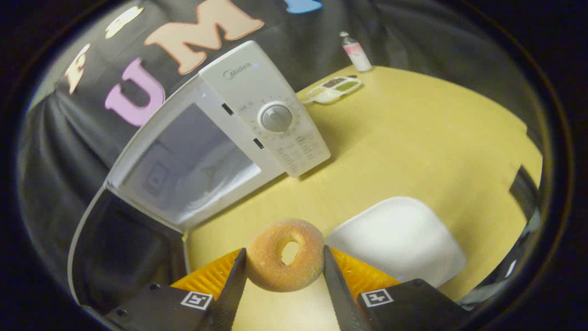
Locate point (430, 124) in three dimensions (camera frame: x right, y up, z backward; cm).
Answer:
(26.7, 9.6, -26.3)

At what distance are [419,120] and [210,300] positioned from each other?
1.345 ft

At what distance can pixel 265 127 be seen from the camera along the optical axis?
0.228m

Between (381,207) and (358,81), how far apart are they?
0.435m

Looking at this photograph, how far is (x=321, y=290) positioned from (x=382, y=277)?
0.448 ft

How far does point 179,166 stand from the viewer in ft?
1.036

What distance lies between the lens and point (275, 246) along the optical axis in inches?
4.80

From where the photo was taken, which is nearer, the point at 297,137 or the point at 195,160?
the point at 297,137

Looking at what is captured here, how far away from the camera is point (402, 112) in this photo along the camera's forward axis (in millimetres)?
321

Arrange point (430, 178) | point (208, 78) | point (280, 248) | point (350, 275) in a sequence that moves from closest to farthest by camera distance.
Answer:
point (350, 275), point (280, 248), point (208, 78), point (430, 178)

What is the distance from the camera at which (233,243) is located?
285 millimetres

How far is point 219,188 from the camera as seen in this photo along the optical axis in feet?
1.149

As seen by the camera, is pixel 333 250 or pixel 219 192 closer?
pixel 333 250

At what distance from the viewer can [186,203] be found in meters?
0.363

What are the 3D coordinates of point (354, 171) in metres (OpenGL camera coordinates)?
(0.099, -0.010, -0.280)

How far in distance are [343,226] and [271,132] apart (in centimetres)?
17.1

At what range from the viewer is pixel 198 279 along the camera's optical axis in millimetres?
74

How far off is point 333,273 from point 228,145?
306 millimetres

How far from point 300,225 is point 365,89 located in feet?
1.602

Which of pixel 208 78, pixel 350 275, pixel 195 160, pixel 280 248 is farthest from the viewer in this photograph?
pixel 195 160

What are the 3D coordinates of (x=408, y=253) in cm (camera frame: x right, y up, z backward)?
(13.2, -10.9, -14.7)

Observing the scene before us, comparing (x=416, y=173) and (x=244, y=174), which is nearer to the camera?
(x=416, y=173)

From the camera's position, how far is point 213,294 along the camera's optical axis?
6.2 centimetres
